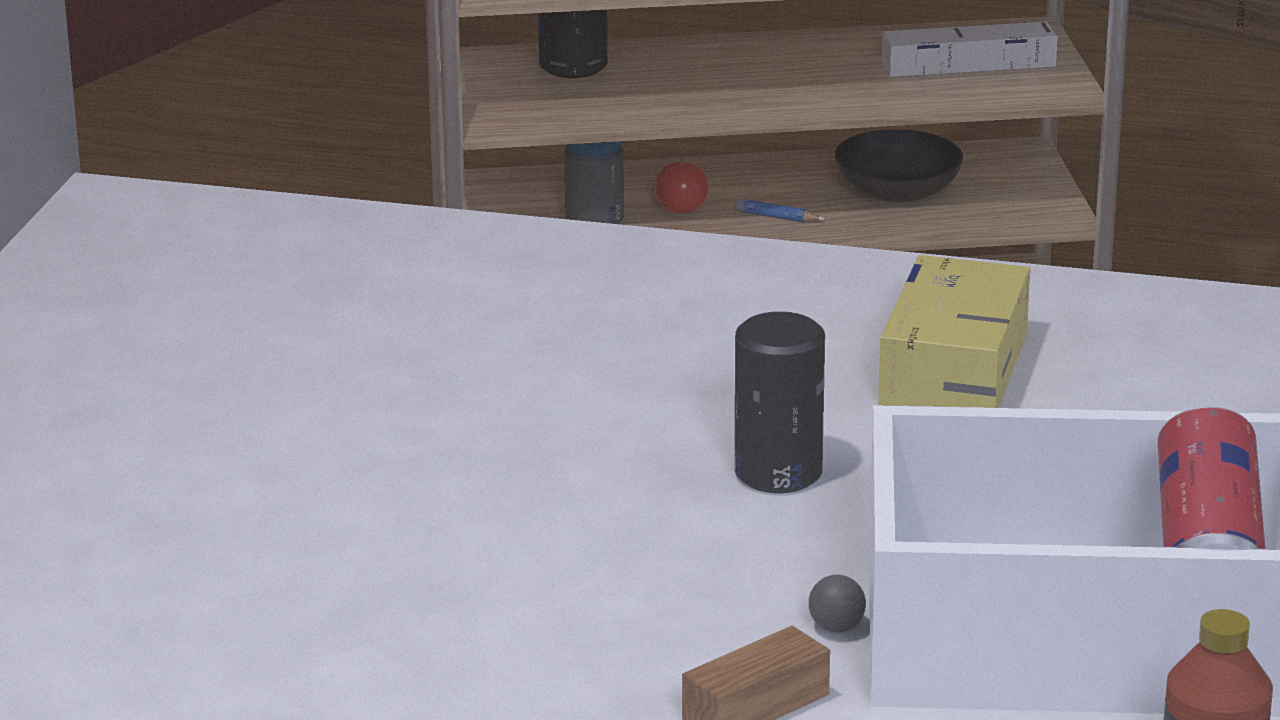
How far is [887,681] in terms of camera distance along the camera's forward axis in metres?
2.204

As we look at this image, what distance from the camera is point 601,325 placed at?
8.905 ft

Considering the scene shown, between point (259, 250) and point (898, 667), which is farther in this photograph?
point (259, 250)

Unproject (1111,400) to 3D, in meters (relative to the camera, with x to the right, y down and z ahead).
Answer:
(0.368, 0.032, 2.593)

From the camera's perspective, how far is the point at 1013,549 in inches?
85.00

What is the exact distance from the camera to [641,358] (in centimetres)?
266.2

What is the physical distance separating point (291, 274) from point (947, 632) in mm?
832

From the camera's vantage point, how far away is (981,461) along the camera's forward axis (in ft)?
7.665

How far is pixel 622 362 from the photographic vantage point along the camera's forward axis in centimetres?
265.6

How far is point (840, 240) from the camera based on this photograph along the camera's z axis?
3597 mm

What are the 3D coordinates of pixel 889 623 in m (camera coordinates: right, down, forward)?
(0.164, 0.173, 2.183)

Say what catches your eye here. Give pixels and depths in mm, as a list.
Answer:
- ball [837, 603]: 2272 mm
- can [1210, 481]: 2186 mm

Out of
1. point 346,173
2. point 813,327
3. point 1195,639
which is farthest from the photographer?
point 346,173

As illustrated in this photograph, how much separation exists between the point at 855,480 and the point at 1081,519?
0.201m

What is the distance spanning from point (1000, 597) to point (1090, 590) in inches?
2.30

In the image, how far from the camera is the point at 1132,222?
14.267 feet

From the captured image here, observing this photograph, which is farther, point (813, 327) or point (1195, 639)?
point (813, 327)

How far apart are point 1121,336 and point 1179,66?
7.224ft
